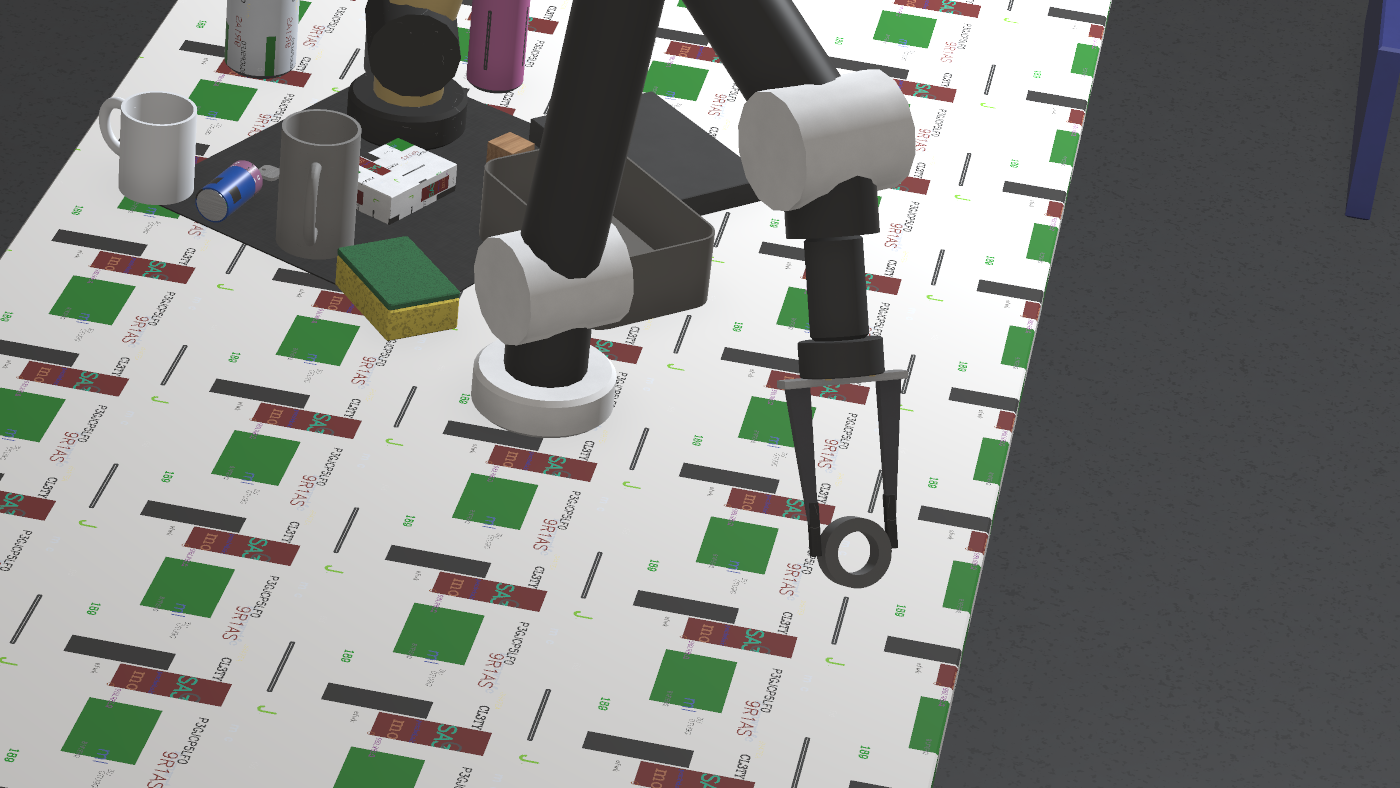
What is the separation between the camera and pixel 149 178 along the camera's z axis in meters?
3.688

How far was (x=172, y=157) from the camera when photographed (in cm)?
368.2

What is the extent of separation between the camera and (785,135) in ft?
10.052

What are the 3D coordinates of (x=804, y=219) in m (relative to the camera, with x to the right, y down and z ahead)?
(0.076, -0.126, 3.085)

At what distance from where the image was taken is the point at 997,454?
3.486m

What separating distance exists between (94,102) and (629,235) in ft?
6.646

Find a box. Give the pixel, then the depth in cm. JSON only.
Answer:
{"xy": [401, 180], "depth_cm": 372.6}

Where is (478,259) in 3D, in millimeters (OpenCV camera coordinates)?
(-178, -108, 3422)

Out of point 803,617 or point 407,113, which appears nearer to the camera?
point 803,617

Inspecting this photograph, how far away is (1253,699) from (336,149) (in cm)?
151.2

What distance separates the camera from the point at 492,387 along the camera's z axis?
3.432 meters

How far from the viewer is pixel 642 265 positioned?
11.748ft

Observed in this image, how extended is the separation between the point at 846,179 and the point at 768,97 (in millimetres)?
82

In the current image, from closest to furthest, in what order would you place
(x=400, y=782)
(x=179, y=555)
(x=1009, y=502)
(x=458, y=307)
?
(x=400, y=782) → (x=179, y=555) → (x=458, y=307) → (x=1009, y=502)

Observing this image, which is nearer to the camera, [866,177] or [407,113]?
[866,177]

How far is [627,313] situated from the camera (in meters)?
3.598

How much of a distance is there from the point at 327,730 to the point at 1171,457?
2206 mm

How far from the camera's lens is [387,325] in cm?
353.2
